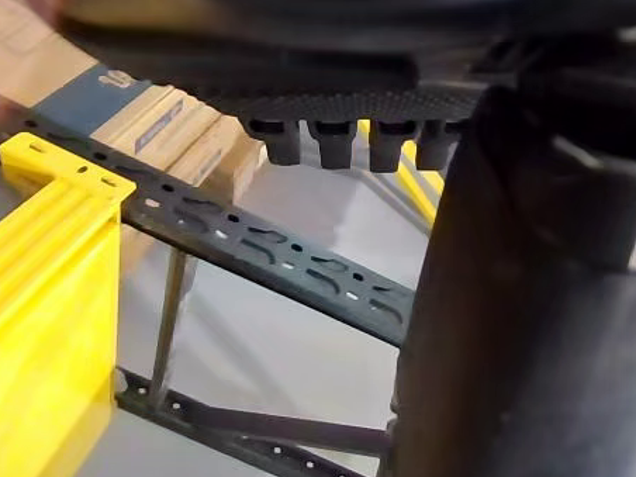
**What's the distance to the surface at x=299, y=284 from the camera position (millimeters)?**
~361 millimeters

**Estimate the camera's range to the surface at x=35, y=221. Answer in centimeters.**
~30.8 centimeters

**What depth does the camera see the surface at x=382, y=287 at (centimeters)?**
~38.4 centimeters

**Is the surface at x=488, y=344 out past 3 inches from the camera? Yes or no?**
no

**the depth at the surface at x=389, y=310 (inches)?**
~14.5 inches

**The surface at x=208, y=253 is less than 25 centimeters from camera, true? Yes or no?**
no

